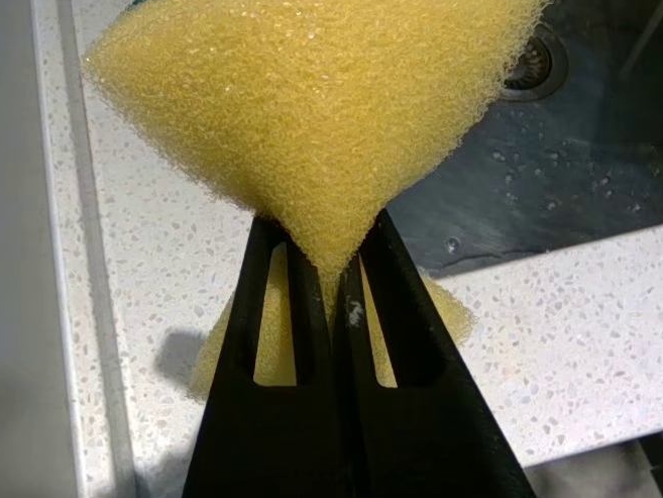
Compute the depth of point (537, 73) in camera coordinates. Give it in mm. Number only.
701
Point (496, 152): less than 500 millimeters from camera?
no
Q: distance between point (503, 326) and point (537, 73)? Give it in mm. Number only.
439
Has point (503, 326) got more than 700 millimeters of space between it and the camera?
no
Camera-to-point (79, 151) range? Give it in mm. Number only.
342
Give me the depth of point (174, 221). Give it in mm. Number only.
379
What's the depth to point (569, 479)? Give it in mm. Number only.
1088
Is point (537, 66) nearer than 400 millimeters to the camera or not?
no
